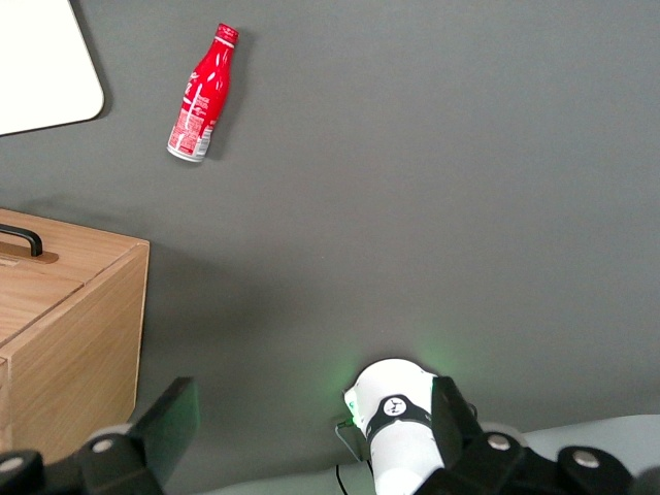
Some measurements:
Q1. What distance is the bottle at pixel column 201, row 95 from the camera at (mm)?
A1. approx. 531 mm

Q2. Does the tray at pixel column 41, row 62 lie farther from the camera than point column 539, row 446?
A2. no

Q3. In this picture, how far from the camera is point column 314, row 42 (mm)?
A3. approx. 561 mm

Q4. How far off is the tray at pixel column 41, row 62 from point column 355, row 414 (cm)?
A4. approx. 74.8 cm

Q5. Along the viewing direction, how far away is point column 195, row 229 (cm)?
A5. approx. 65.0 cm

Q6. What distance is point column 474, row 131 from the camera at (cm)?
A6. approx. 61.1 cm

